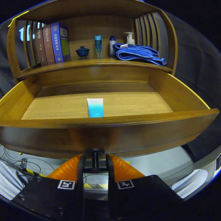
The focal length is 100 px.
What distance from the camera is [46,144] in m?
0.105

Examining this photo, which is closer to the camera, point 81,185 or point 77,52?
point 81,185

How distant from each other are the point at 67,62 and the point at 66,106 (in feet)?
0.605

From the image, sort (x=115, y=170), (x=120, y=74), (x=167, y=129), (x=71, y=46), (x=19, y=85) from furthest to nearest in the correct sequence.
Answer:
1. (x=71, y=46)
2. (x=120, y=74)
3. (x=19, y=85)
4. (x=167, y=129)
5. (x=115, y=170)

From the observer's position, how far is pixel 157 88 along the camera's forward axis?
1.152 ft

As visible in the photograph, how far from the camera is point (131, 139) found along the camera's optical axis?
11.5cm

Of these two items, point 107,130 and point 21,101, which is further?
point 21,101

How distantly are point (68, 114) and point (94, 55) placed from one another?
1.294 feet

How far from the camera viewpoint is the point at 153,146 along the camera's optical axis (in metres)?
0.138

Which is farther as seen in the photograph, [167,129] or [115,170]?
[167,129]

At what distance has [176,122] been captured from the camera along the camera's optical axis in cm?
10.4

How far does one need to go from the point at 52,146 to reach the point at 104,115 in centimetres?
16.0

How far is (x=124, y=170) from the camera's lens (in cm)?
8.5

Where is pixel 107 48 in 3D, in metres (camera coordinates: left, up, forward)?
(0.002, 0.419, 0.480)

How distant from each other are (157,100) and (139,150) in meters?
0.239

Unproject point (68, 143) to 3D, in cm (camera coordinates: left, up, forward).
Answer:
(5.0, -4.5, 10.7)

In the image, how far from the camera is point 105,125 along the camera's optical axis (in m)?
0.093

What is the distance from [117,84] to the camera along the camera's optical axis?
391 mm

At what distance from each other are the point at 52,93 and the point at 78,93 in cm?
11.3

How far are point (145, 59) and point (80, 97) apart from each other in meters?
0.270

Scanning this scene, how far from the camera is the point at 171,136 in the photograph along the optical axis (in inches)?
5.04

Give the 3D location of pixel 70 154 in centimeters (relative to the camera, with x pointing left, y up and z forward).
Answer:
(5.8, -7.6, 12.8)

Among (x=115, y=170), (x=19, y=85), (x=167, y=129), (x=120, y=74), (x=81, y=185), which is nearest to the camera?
(x=81, y=185)
